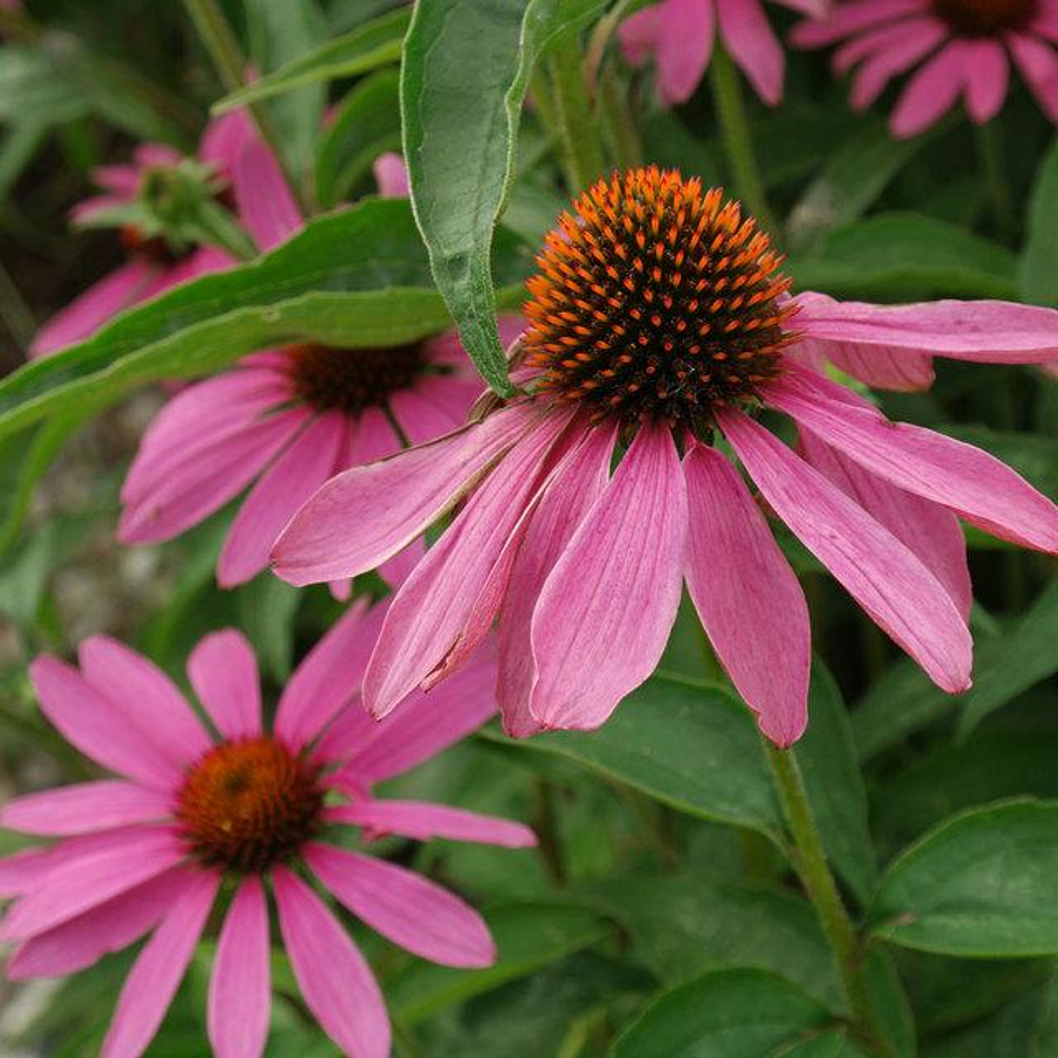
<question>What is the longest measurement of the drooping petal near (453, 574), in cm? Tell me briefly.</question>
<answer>Roughly 4.0 cm at its longest.</answer>
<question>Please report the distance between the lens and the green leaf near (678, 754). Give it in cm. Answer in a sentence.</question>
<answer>The camera is 30.3 cm from the green leaf near (678, 754).</answer>
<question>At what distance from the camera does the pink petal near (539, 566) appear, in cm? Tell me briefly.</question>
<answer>Around 26.4 cm.</answer>
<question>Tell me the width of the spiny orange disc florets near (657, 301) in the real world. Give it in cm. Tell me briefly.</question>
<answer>Close to 3.1 cm.</answer>
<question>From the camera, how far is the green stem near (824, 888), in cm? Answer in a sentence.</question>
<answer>It's 29.4 cm away.</answer>
